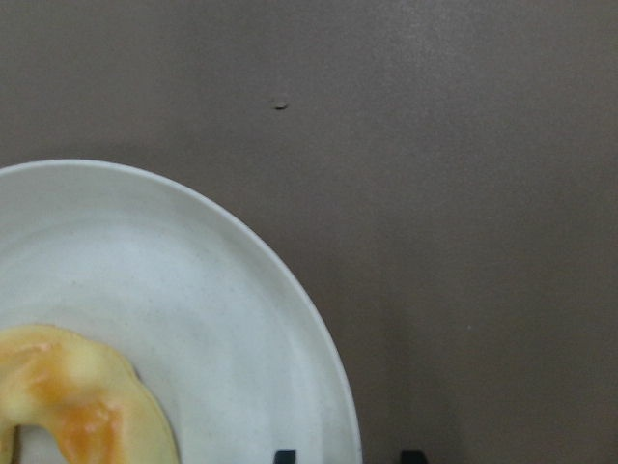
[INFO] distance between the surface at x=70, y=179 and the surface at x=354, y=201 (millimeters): 101
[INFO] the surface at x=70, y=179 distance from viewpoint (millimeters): 155
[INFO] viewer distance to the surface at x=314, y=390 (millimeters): 151
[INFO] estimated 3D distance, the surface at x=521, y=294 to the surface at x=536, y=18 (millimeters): 98
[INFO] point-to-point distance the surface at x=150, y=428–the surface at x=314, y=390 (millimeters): 59
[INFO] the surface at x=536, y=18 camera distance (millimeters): 158
